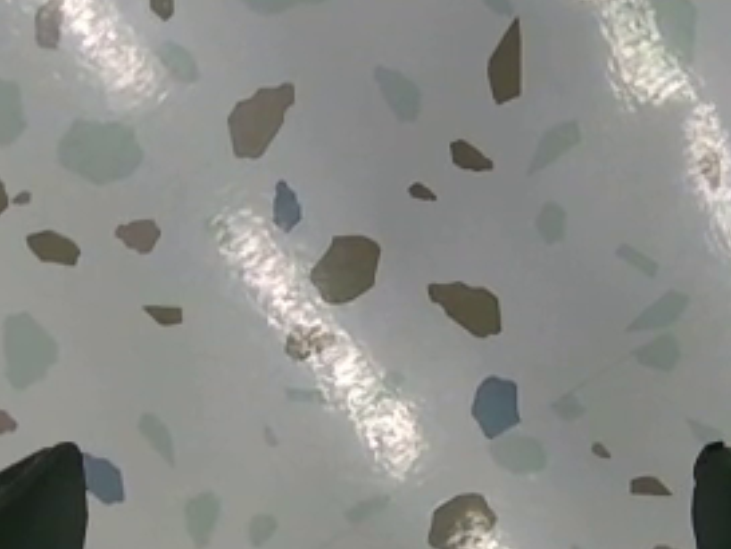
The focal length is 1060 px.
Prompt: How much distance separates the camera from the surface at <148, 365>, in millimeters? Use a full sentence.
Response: The surface at <148, 365> lies at roughly 269 millimeters from the camera.

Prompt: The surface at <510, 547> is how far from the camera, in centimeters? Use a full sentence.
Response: Seen from the camera, the surface at <510, 547> lies at a depth of 26.4 centimeters.

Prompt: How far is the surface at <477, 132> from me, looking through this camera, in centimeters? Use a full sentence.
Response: The surface at <477, 132> has a depth from the camera of 24.4 centimeters.

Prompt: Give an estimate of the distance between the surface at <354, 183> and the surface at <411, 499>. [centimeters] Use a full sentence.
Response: A straight line from the surface at <354, 183> to the surface at <411, 499> would be 8.1 centimeters long.

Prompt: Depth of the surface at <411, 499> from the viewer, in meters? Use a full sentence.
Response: Looking through the camera, the surface at <411, 499> is about 0.265 meters away.

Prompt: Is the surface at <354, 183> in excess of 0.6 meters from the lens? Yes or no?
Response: no

